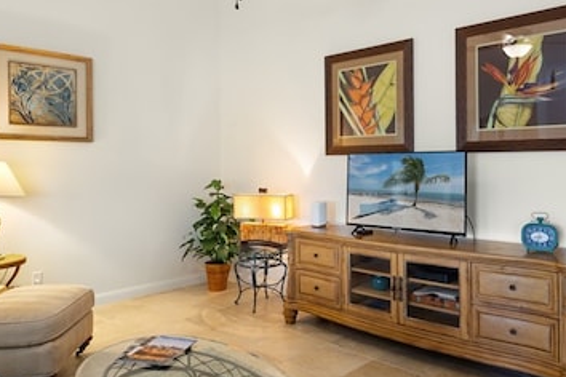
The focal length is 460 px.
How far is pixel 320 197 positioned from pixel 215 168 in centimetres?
154

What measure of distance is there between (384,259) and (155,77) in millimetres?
3027

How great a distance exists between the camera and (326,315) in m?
3.42

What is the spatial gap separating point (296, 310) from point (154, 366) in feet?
5.66

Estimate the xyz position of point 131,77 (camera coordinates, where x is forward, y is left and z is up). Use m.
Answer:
(4.56, 1.47, 1.10)

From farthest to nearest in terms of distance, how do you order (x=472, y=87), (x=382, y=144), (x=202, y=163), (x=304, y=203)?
(x=202, y=163)
(x=304, y=203)
(x=382, y=144)
(x=472, y=87)

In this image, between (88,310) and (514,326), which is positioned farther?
(88,310)

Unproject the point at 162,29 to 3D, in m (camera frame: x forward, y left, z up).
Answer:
(4.70, 1.22, 1.64)

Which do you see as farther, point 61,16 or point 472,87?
point 61,16

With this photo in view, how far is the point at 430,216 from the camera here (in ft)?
9.96

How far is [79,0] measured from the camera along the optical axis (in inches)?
166

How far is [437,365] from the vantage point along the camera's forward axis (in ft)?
9.39

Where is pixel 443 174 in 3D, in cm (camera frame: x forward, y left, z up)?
(299, -107, 10)

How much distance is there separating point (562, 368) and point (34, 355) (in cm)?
276

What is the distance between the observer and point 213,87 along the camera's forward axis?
16.7 feet

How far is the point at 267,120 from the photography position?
4.60 metres

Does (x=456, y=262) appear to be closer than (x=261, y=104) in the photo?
Yes

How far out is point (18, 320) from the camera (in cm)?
263

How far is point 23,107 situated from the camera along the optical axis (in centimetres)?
401

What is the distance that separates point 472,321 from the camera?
2.62 m

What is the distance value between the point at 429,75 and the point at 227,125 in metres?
2.45

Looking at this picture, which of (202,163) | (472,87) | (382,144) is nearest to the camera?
(472,87)

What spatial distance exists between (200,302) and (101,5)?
292 centimetres
